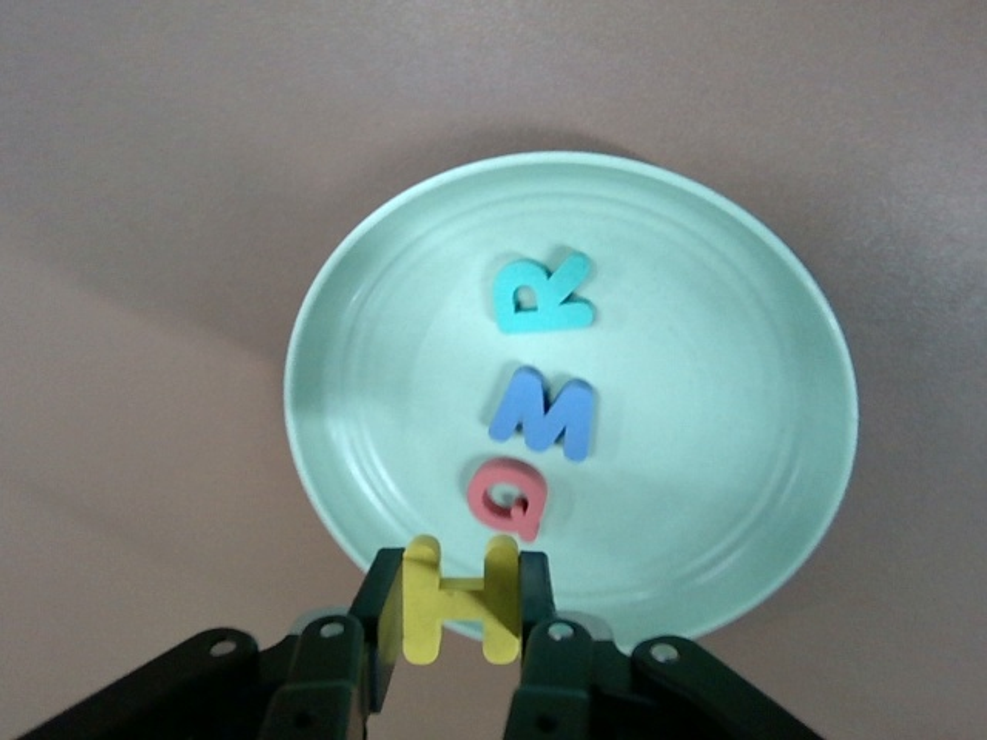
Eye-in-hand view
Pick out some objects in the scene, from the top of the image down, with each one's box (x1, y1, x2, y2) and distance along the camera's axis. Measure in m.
- light green plate: [285, 153, 857, 648], 0.215 m
- blue letter M: [489, 367, 594, 461], 0.223 m

